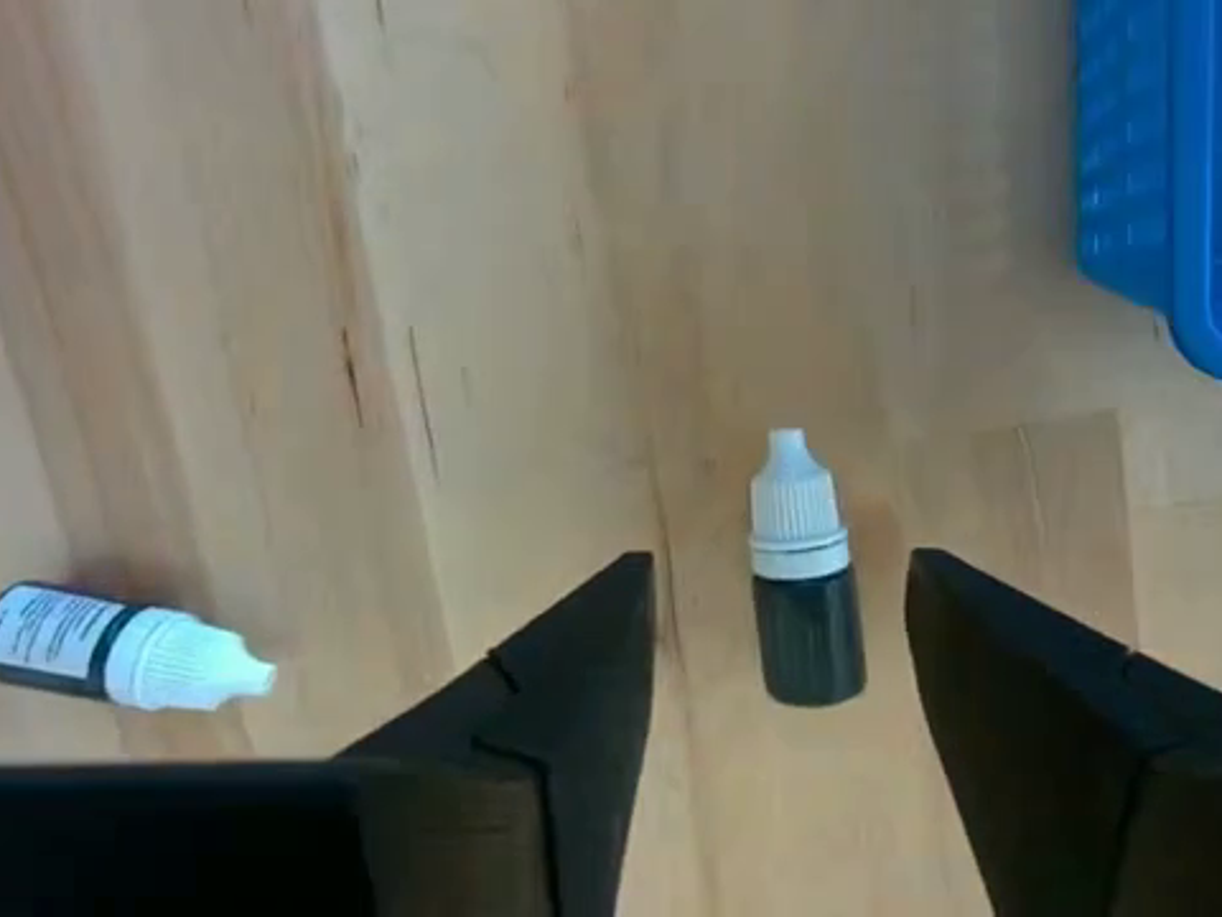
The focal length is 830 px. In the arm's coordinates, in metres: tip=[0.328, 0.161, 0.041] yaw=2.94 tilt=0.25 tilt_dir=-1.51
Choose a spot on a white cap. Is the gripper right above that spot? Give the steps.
White cap: pixel (803, 538)
Going straight down, the gripper lands at: (795, 538)
Error right in the picture ≈ 0.001 m
Error up in the picture ≈ -0.001 m
Picture right, in the arm's axes = (cos(yaw), sin(yaw)) = (cos(2.94), sin(2.94)) = (-0.980, 0.200)
Picture up, in the arm's axes = (-sin(yaw), cos(yaw)) = (-0.200, -0.980)
Move = error right × picture right + error up × picture up = 0.001 × (-0.980, 0.200) + (-0.001) × (-0.200, -0.980) = (-0.001, 0.001) m
New position = tip + move = (0.328, 0.161) + (-0.001, 0.001) = (0.327, 0.162) m
Distance to move = √((-0.001)² + 0.001²) = 0.001 m
Lined up (within 0.02 m)? 0.001 < 0.02, so yes
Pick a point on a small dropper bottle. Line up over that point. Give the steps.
Small dropper bottle: pixel (808, 610)
Going straight down, the gripper lands at: (795, 538)
Error right in the picture ≈ 0.003 m
Error up in the picture ≈ -0.013 m
Picture right, in the arm's axes = (cos(yaw), sin(yaw)) = (cos(2.94), sin(2.94)) = (-0.980, 0.200)
Picture up, in the arm's axes = (-sin(yaw), cos(yaw)) = (-0.200, -0.980)
Move = error right × picture right + error up × picture up = 0.003 × (-0.980, 0.200) + (-0.013) × (-0.200, -0.980) = (0.000, 0.013) m
New position = tip + move = (0.328, 0.161) + (0.000, 0.013) = (0.328, 0.174) m
Distance to move = √(0.000² + 0.013²) = 0.013 m
Lined up to begin with (within 0.02 m)? 0.013 < 0.02, so yes
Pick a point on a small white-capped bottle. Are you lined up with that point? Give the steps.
Small white-capped bottle: pixel (77, 645)
Going straight down, the gripper lands at: (795, 538)
Error right in the picture ≈ -0.124 m
Error up in the picture ≈ -0.020 m
Picture right, in the arm's axes = (cos(yaw), sin(yaw)) = (cos(2.94), sin(2.94)) = (-0.980, 0.200)
Picture up, in the arm's axes = (-sin(yaw), cos(yaw)) = (-0.200, -0.980)
Move = error right × picture right + error up × picture up = -0.124 × (-0.980, 0.200) + (-0.020) × (-0.200, -0.980) = (0.126, -0.005) m
New position = tip + move = (0.328, 0.161) + (0.126, -0.005) = (0.454, 0.156) m
Distance to move = √(0.126² + (-0.005)²) = 0.126 m
Lined up (within 0.02 m)? 0.126 ≥ 0.02, so no
